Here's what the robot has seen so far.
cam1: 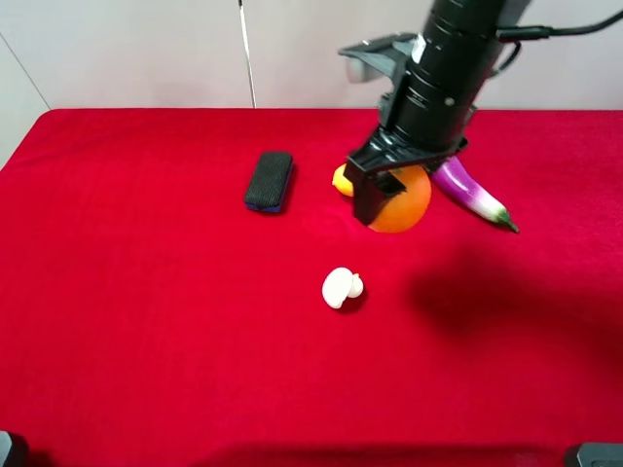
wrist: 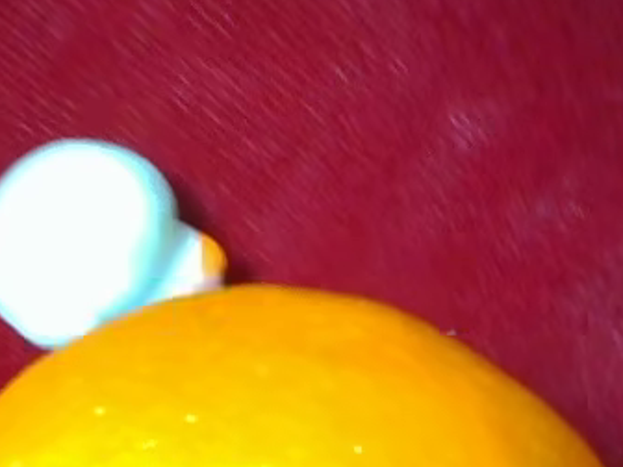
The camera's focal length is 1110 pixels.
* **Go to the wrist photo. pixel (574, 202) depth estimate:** 24.9 cm
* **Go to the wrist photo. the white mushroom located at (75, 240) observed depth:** 22.4 cm
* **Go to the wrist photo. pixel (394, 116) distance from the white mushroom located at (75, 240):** 7.4 cm
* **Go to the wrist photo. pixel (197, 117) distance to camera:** 25.1 cm
